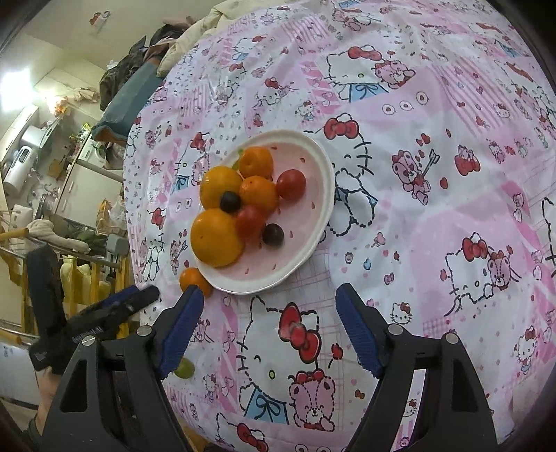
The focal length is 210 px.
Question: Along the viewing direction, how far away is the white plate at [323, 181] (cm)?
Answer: I'd say 19.3 centimeters.

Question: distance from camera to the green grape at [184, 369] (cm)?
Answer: It's about 22.0 centimeters away.

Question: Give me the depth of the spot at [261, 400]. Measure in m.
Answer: The spot at [261, 400] sits about 0.165 meters away.

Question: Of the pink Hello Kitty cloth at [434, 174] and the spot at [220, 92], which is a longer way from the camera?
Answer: The spot at [220, 92], it's more distant.

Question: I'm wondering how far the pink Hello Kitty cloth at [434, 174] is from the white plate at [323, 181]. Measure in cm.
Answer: I get 11.0 centimeters.

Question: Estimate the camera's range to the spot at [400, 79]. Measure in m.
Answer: Depth: 0.168 meters.

